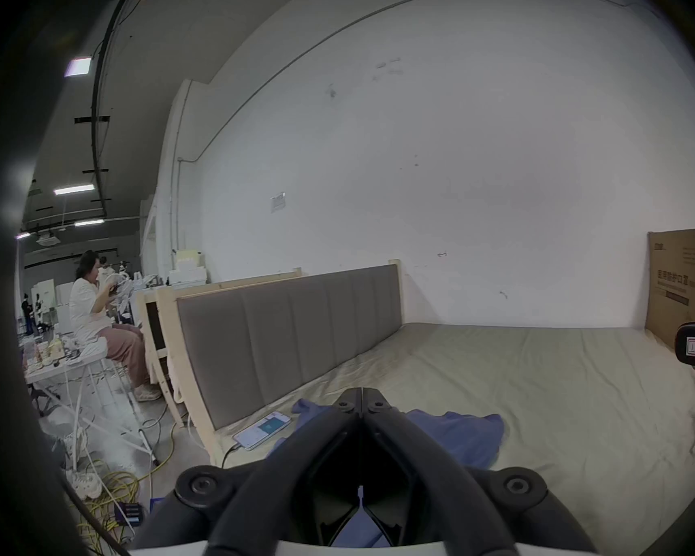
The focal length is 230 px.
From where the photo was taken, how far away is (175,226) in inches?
129.86

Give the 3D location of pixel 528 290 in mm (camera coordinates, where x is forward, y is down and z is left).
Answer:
(928, 52, -919)

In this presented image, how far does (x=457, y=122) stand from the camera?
3.350 feet

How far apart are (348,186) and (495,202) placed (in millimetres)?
955

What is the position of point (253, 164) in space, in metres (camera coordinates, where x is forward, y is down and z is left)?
(2.208, -1.248, 1.039)

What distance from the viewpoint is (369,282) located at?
3.433 ft

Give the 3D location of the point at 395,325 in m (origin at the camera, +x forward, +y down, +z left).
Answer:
(1.234, 0.264, -0.267)

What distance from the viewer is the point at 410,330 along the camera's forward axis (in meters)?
1.167

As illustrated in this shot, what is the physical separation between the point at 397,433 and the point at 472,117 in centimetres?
148.7

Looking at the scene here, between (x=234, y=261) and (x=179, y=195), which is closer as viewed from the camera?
(x=234, y=261)

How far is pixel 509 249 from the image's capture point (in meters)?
0.975

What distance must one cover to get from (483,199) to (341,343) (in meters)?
1.007

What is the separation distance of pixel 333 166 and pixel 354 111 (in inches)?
18.08

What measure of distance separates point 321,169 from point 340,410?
5.946ft

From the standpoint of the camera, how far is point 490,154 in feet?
3.132

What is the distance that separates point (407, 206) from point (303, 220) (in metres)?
0.888

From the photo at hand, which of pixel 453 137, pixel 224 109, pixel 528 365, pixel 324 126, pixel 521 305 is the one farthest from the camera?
pixel 224 109

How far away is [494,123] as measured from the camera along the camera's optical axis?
898 mm

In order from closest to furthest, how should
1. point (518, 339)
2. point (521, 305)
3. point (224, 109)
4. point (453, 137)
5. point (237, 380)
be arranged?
point (237, 380), point (518, 339), point (521, 305), point (453, 137), point (224, 109)

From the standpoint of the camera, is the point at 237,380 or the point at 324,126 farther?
the point at 324,126

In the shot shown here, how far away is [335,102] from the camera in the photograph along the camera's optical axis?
1.496 m

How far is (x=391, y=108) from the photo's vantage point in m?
1.245
